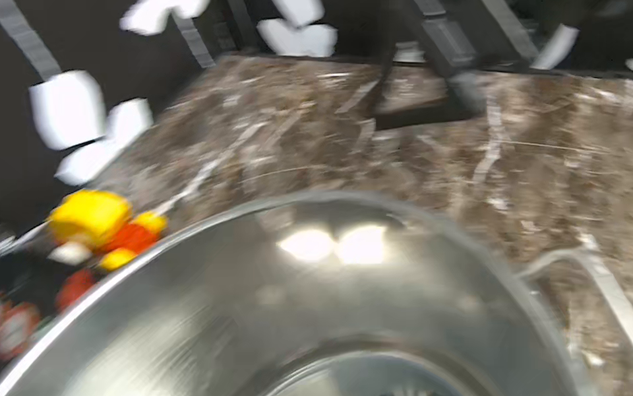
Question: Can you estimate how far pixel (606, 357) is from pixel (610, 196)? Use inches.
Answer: 6.2

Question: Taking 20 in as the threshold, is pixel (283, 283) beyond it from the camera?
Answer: no

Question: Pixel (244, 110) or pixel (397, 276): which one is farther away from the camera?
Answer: pixel (244, 110)

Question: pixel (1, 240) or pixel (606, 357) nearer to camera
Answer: pixel (606, 357)

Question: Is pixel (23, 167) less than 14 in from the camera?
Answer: no

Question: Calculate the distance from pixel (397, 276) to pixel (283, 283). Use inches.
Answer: 3.0

